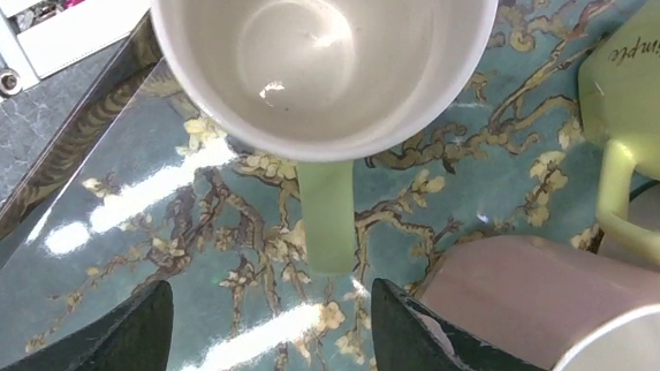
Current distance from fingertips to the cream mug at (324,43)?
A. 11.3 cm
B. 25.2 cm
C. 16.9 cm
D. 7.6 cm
A

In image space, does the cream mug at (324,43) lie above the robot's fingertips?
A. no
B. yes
B

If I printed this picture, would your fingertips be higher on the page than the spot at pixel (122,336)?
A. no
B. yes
B

